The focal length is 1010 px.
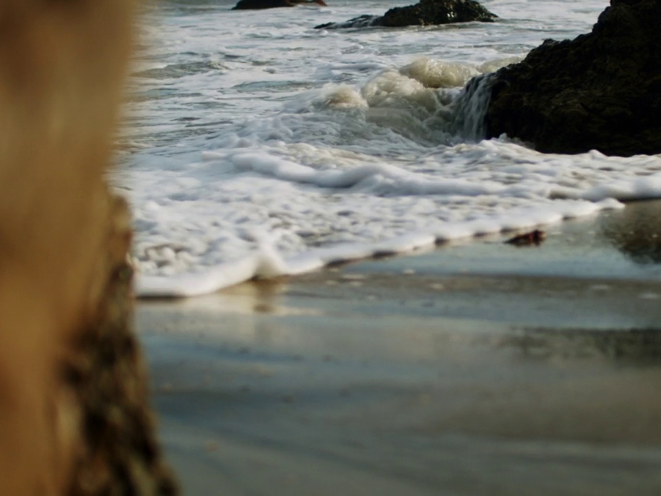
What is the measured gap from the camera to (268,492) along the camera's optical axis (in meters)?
1.58

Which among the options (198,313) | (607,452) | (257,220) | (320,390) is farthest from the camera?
(257,220)

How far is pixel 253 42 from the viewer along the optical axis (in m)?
16.0

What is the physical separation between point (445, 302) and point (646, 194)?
2272mm

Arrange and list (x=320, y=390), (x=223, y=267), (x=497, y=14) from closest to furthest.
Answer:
1. (x=320, y=390)
2. (x=223, y=267)
3. (x=497, y=14)

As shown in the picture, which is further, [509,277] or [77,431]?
[509,277]

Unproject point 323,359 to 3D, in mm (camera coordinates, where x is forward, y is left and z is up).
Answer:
(2329, 16, -256)

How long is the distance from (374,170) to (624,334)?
300 centimetres

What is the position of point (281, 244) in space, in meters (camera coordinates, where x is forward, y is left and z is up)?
(3.86, 0.19, 0.01)

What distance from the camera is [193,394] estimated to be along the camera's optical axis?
210cm

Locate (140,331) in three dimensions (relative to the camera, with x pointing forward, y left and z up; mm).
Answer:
(2669, 496, -218)

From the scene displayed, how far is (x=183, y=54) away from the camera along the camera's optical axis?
14094mm

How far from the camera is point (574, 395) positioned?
201 cm

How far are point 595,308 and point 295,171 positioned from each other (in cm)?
302

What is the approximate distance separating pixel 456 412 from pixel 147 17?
1.14m

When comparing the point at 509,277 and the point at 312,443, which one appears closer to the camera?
the point at 312,443

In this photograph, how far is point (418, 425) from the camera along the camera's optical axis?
6.15ft

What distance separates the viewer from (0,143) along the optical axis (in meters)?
0.88

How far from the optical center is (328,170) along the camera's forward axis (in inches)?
220

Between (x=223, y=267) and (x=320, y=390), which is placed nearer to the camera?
(x=320, y=390)

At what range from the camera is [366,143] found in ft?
22.9

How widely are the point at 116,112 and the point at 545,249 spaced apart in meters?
2.86

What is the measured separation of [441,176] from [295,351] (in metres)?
3.07
